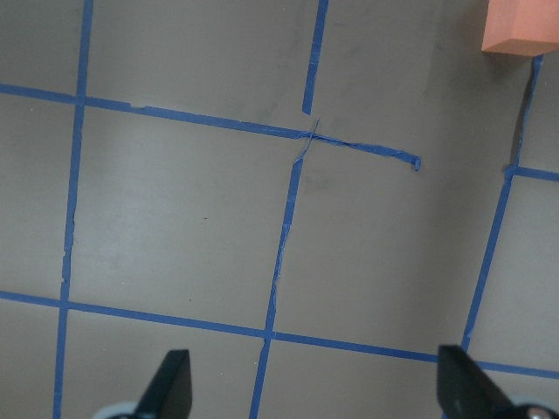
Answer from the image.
Input: Side offset from my fingertips to the orange block? I need it in centimeters.
Output: right 20.7
Input: In the eye-in-hand camera, how far vertically is the orange block from the gripper's approach line? I need it in centimeters.
Output: up 20.5
Input: How far past the fingertips, in the pointing direction, is the orange block? I need it in centimeters. Leave out the unit.
Output: 23.7
